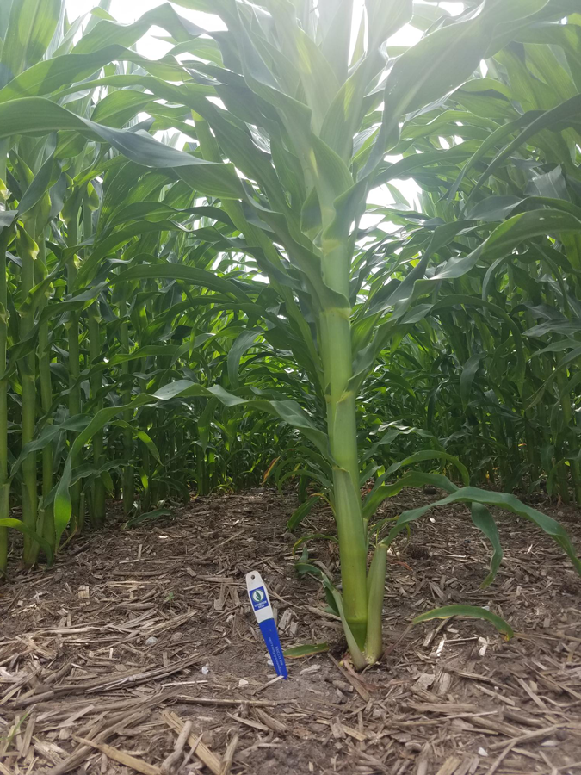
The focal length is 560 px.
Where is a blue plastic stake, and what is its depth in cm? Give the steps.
Location: (266, 620)
Edge pixels: (252, 571), (285, 679)
Size in the image = sqrt((285 - 252)**2 + (679 - 571)**2) = 113 px
Actual size ~ 14.0 cm
Depth = focal length * actual size / size in the image = 560 * 14.0 / 113 = 69.4 cm
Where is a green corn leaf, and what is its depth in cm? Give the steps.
Location: (467, 615)
Edge pixels: (416, 616), (509, 625)
Size in the image = sqrt((509 - 416)**2 + (625 - 616)**2) = 93 px
Actual size ~ 11.5 cm
Depth = focal length * actual size / size in the image = 560 * 11.5 / 93 = 69.2 cm
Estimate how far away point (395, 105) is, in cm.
68.6
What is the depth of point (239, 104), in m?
0.746
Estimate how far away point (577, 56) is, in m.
0.820
